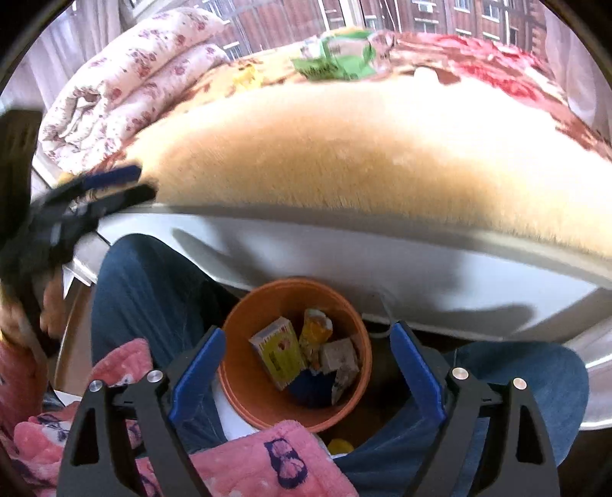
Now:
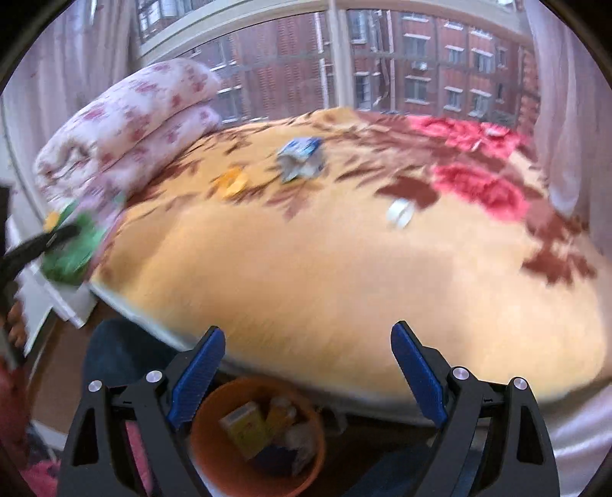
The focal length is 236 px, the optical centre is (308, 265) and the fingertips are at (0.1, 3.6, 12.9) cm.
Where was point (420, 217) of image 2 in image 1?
[445, 88]
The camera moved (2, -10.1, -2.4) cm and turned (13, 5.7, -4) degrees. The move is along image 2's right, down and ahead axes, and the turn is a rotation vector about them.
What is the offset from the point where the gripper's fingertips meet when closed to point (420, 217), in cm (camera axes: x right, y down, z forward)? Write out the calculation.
Match in image 1: (445, 88)
Lens distortion: too large to triangulate
Estimated depth ~ 28.5 cm
Right of the camera ~ 14.9 cm
Down from the camera ~ -6.4 cm
From the fingertips = (right, down, depth) - fingertips = (14.9, -6.4, 28.5) - (0.1, 3.6, 12.9) = (14.8, -10.0, 15.6) cm
Between the fingers? no
